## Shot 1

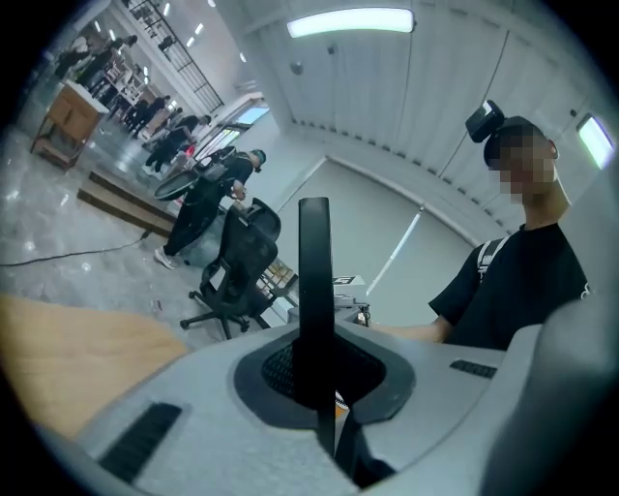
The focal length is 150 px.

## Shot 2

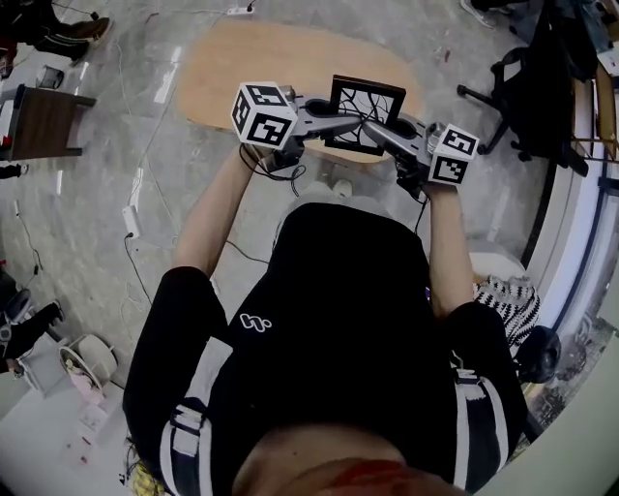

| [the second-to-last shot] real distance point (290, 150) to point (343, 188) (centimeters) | 131 |
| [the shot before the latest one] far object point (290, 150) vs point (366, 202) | point (290, 150) |
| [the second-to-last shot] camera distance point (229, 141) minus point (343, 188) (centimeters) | 121 |
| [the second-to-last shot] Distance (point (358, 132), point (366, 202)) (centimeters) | 114 |
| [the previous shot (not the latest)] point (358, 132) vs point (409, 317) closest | point (409, 317) |
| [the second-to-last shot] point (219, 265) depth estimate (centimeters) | 91 |
